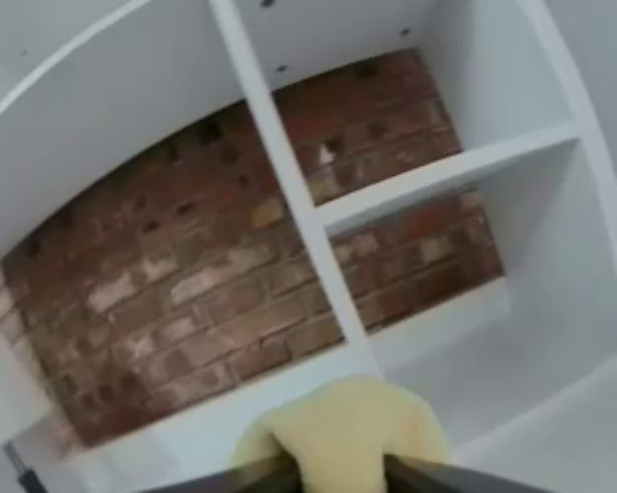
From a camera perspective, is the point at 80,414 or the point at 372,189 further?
the point at 80,414

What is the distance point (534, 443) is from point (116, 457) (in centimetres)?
68.5

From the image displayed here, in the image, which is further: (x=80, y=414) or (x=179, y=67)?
(x=80, y=414)

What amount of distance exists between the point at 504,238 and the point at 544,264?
8.3cm

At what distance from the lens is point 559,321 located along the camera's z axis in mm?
325

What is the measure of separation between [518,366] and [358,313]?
28.4 centimetres

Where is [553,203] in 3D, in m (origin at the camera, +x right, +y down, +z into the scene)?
(0.272, -0.060, 0.289)

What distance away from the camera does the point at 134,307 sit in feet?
1.83

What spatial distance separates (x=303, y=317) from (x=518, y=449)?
0.40 m

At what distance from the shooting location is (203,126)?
22.02 inches

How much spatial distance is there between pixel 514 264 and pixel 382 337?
23.5cm

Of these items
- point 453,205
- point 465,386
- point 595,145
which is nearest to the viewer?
point 595,145

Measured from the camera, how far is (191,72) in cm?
37.4

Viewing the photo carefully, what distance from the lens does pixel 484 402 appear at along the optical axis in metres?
0.28

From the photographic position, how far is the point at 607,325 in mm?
239

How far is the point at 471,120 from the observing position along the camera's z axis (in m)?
0.39

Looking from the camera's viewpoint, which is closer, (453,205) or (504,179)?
(504,179)

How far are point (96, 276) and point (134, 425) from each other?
12.63 inches

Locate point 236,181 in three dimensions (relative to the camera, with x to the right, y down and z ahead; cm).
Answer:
(-12.8, -11.7, 55.3)

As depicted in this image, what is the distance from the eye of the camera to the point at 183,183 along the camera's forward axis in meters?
0.56

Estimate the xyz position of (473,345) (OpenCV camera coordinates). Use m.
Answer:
(0.248, 0.143, 0.401)

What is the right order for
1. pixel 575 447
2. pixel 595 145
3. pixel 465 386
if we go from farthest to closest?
pixel 465 386, pixel 595 145, pixel 575 447

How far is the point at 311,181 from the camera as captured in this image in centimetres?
54.2
